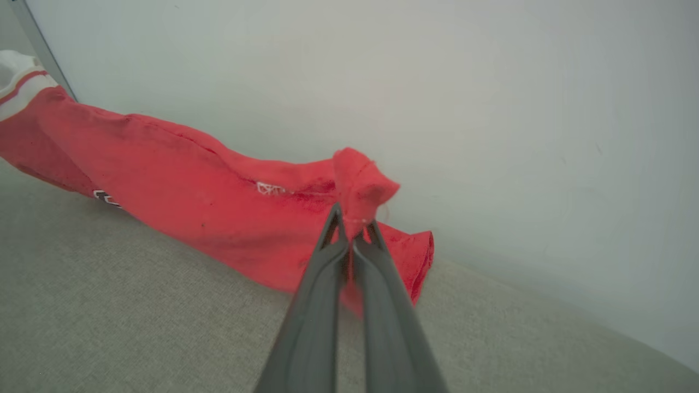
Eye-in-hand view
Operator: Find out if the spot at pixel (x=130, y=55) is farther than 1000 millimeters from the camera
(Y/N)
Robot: N
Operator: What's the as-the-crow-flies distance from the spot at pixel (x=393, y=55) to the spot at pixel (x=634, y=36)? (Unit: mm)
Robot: About 233 millimeters, straight-line.
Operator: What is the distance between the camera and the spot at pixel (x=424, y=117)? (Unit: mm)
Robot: Depth: 354 millimeters.
